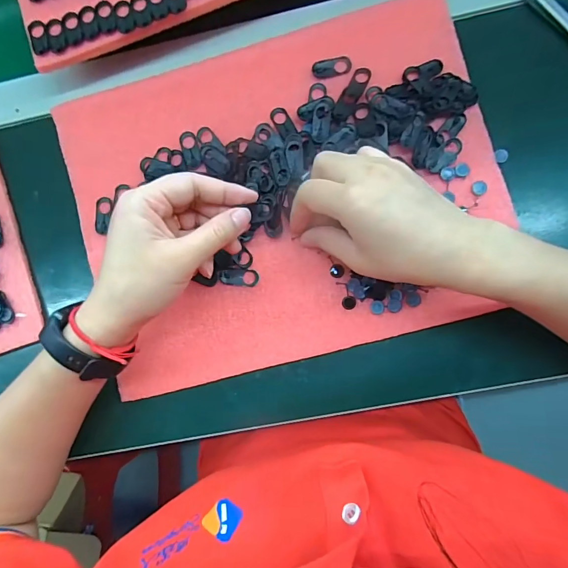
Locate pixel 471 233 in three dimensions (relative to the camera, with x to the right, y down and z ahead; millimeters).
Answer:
(113, -30, 242)

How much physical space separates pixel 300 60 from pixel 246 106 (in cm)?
5.8

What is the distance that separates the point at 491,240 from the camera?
241mm

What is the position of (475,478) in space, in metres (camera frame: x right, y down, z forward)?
(0.120, 0.123, 0.243)

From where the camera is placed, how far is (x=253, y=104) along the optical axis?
1.075ft

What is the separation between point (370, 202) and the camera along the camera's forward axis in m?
0.24

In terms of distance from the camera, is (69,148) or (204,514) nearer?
(204,514)

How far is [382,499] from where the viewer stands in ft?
0.74

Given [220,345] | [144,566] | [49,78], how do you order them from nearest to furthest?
1. [144,566]
2. [220,345]
3. [49,78]

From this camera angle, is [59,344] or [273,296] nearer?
[59,344]

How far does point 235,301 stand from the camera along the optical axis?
0.31 metres

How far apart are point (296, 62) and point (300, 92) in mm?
26

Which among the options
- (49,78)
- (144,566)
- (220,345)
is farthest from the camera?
(49,78)

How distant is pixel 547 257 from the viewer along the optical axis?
0.797ft

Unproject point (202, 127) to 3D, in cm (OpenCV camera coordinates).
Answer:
(-6.9, -12.9, 32.4)

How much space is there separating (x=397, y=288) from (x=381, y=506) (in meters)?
0.16

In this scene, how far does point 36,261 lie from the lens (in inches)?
12.88

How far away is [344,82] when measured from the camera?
0.33 meters

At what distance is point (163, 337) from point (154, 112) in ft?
0.63

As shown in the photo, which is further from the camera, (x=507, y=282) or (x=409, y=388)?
(x=409, y=388)

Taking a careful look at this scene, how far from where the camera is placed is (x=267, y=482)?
0.836 feet

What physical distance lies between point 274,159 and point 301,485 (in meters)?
0.24

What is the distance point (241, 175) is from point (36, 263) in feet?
0.65
